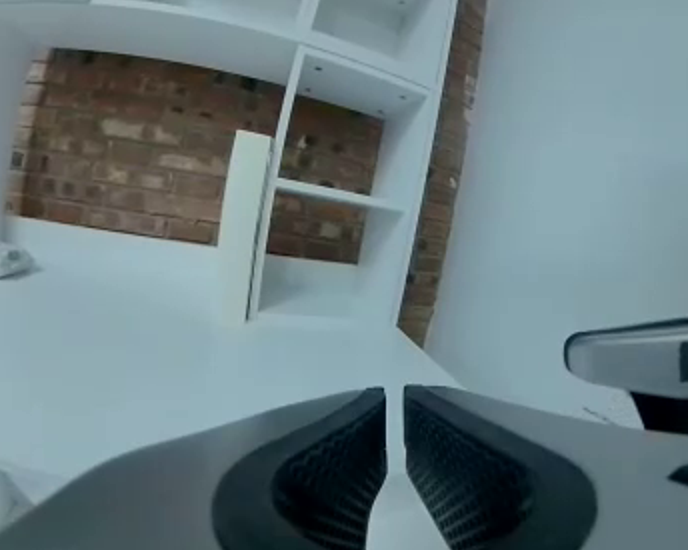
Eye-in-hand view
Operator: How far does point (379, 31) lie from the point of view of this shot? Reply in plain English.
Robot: Point (379, 31) appears at a camera distance of 66.6 centimeters.
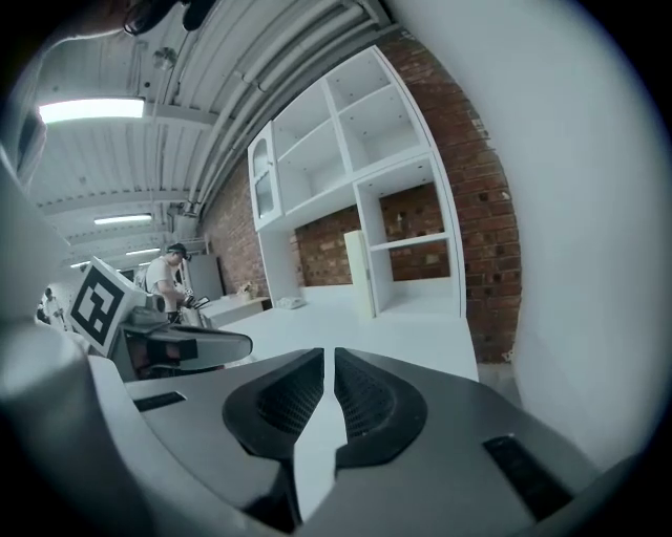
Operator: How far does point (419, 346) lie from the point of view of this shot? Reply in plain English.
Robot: Point (419, 346) appears at a camera distance of 33.4 centimeters.
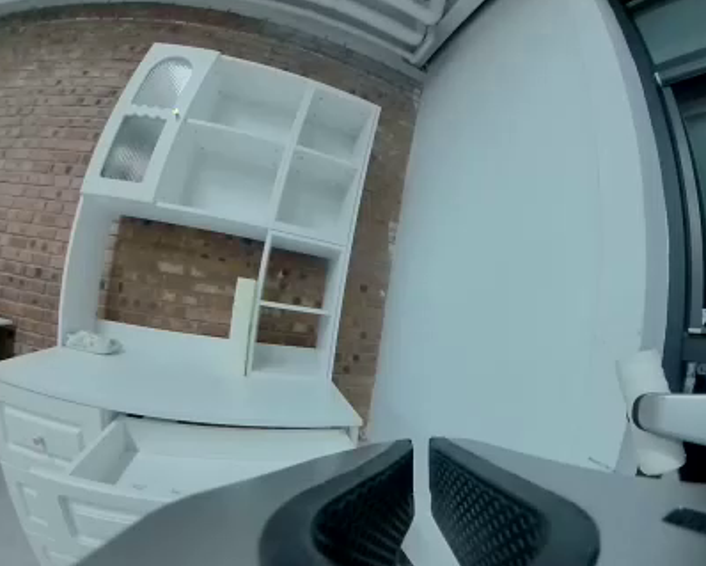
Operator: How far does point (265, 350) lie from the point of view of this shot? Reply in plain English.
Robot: Point (265, 350) appears at a camera distance of 110.7 centimeters.
